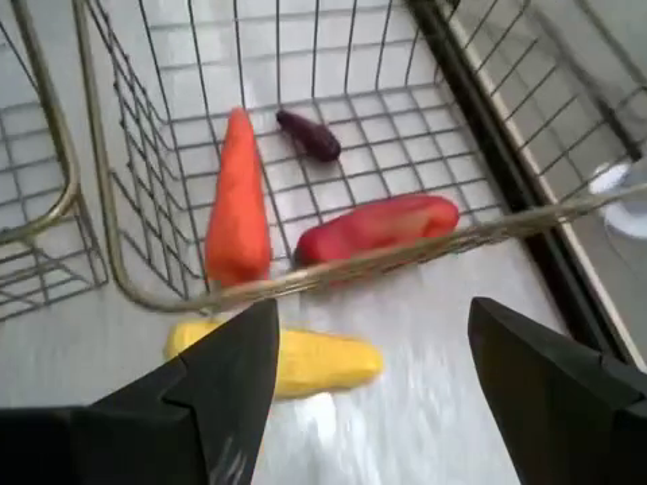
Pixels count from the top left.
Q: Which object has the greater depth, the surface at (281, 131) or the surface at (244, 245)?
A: surface at (281, 131)
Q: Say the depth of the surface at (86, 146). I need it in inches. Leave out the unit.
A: 12.7
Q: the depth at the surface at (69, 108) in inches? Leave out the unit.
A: 13.2
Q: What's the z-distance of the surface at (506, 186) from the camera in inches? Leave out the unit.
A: 14.2
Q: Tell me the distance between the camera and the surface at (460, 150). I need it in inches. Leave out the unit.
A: 14.9
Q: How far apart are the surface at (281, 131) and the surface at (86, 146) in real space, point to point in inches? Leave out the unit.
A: 5.7
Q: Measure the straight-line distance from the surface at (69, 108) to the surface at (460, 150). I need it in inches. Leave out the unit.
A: 12.4
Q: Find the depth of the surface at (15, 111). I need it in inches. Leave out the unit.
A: 12.8
